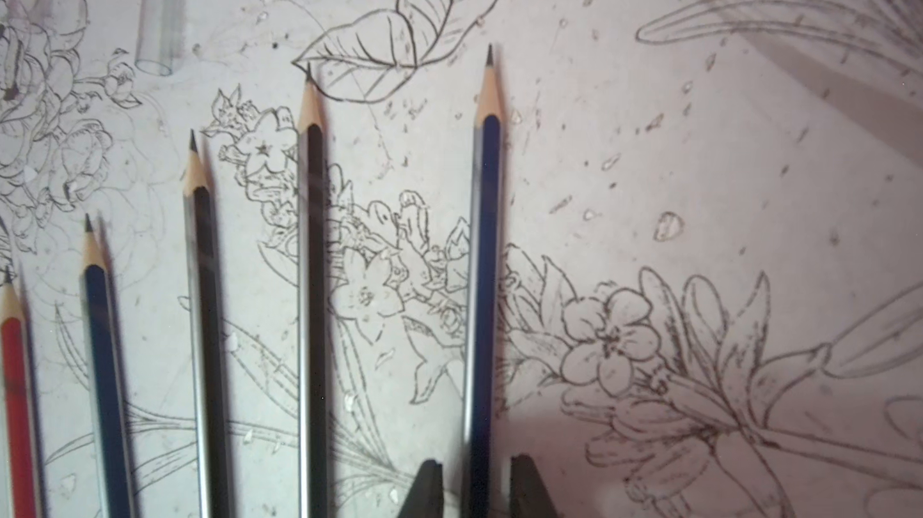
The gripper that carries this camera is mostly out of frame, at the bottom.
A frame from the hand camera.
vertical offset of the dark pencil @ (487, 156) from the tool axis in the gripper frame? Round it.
The up/down offset of the dark pencil @ (487, 156) from the tool axis, in the tool frame, is 6 cm up.
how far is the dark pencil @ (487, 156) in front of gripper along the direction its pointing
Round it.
The axial distance from the jaws to the dark pencil @ (487, 156) is 4 cm.
